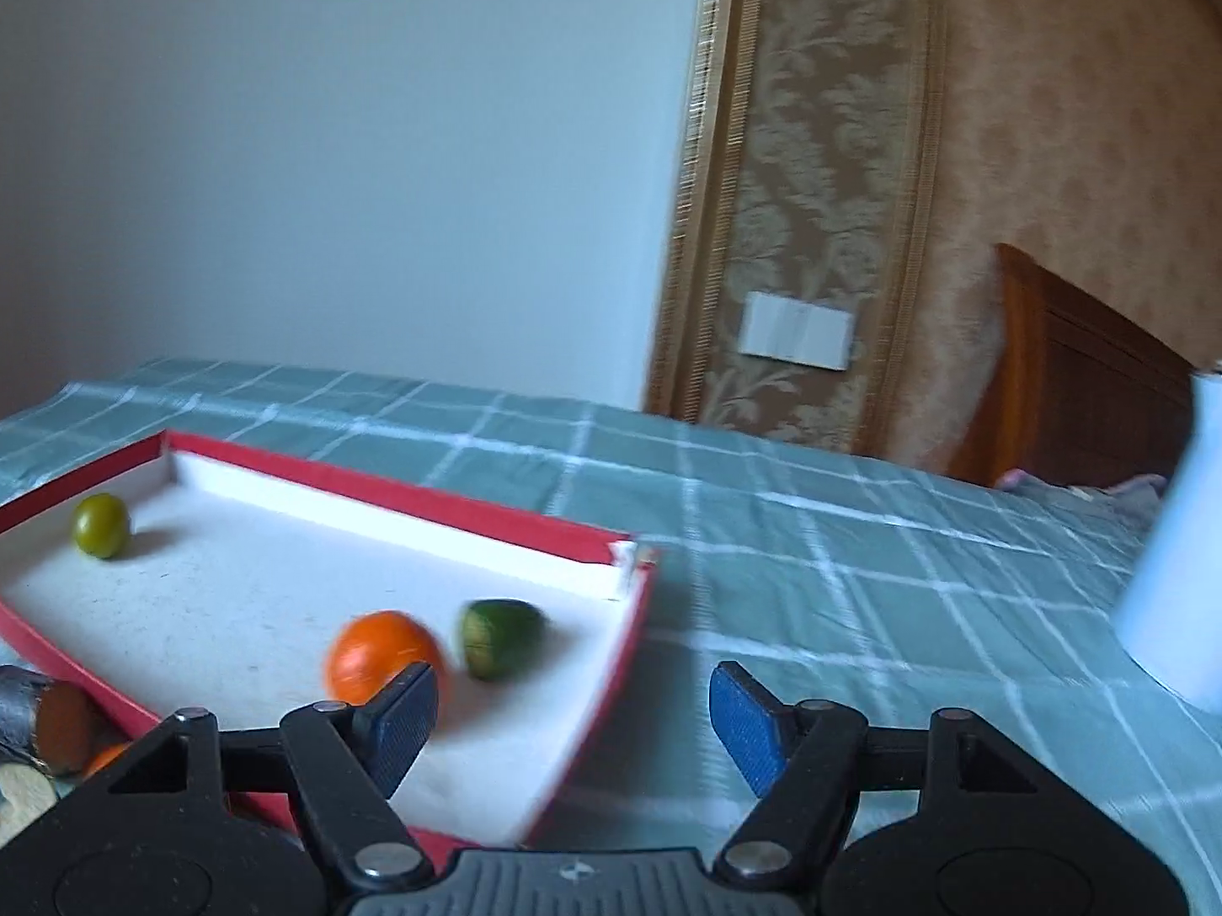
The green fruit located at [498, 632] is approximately 3.3 cm in width.
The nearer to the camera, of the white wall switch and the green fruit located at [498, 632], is the green fruit.
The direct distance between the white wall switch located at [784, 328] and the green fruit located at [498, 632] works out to 75.1 cm.
